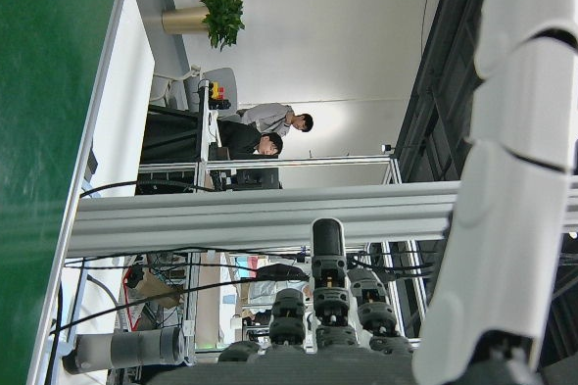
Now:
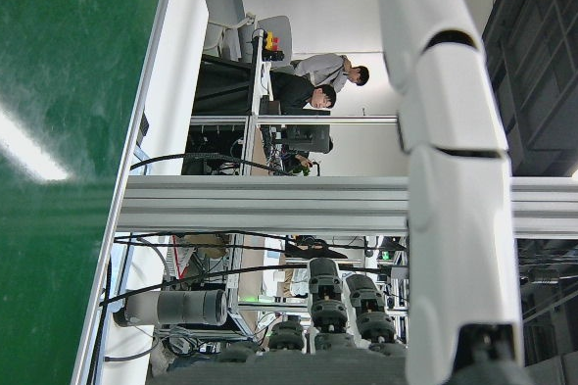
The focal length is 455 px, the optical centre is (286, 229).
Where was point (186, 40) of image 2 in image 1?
[133, 85]
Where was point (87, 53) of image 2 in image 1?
[40, 58]
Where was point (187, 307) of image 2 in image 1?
[143, 347]
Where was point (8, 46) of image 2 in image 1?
out of view
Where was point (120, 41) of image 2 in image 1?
[72, 54]
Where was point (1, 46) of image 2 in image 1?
out of view
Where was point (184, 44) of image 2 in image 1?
[131, 88]
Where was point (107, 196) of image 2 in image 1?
[61, 202]
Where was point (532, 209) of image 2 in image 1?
hidden
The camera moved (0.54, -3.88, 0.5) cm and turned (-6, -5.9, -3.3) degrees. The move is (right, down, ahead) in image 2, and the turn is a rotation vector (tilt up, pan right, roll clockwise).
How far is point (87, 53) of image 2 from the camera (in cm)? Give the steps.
Match in image 1: (40, 58)
Lens distortion: small
With the camera's turn undone = (40, 58) rotated by (6, 5.9, 3.3) degrees = (99, -2)
Shift in y = -2 − 53 = -55 px
Pixels from centre = -2 − 229 = -231 px
Depth = (focal length × move down − pixels from centre × move ahead) / shift = (455 × (-3.88) − (-231) × 0.5) / (-55) = (-1765.4 − (-115.5)) / (-55) = -1649.9 / (-55) = 30.0 cm
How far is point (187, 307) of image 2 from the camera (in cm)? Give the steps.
Match in image 1: (143, 347)
Lens distortion: small
With the camera's turn undone = (143, 347) rotated by (6, 5.9, 3.3) degrees = (191, 288)
Shift in y = 288 − 307 = -19 px
Pixels from centre = 288 − 229 = 59 px
Depth = (focal length × move down − pixels from centre × move ahead) / shift = (455 × (-3.88) − 59 × 0.5) / (-19) = (-1765.4 − 29.5) / (-19) = -1794.9 / (-19) = 94.5 cm
